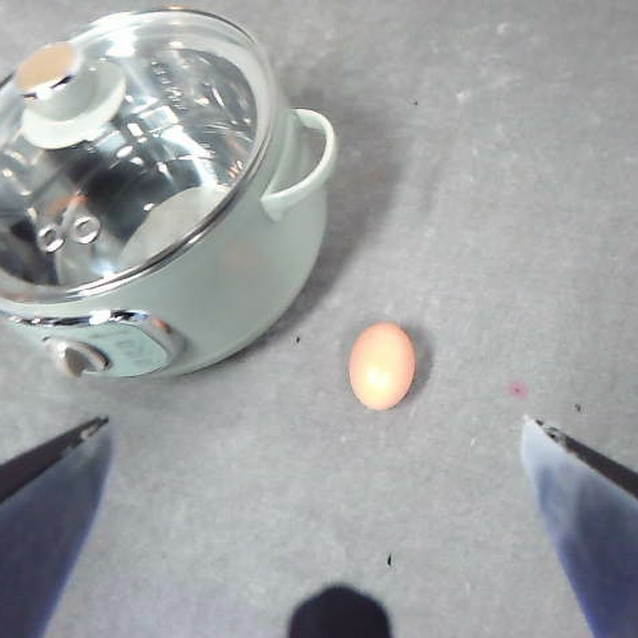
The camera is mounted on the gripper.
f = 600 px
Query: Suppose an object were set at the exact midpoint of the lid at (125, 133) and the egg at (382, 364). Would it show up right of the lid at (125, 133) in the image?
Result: Yes.
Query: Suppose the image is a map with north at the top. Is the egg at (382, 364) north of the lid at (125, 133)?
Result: No.
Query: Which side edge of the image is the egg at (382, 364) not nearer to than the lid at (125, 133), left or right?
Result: Left.
